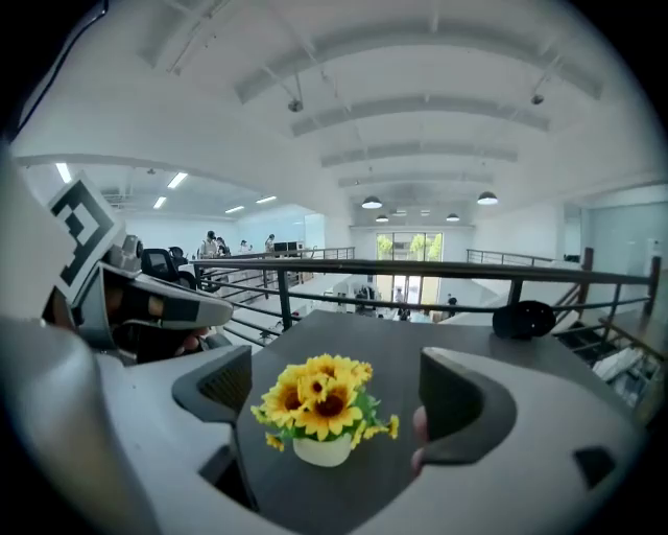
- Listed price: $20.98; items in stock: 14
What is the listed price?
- The listed price is $20.98.
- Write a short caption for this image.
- Potted sunflowers between gripper jaws
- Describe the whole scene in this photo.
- A small pot of yellow sunflowers sits on a dark table between the two jaws of a gripper. Behind the table is a dark metal railing overlooking a large, bright white hall with hanging lamps and tall windows at the far end. A few people can be seen in the background, and a black-and-white square marker is on a device at the left.
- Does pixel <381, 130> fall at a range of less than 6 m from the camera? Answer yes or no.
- yes
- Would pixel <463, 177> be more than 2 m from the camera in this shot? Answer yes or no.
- yes
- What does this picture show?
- It shows a gripper's open jaws around a small white pot of sunflowers on a dark table, in a large white indoor space.
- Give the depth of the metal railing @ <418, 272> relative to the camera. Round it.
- 0.7 m
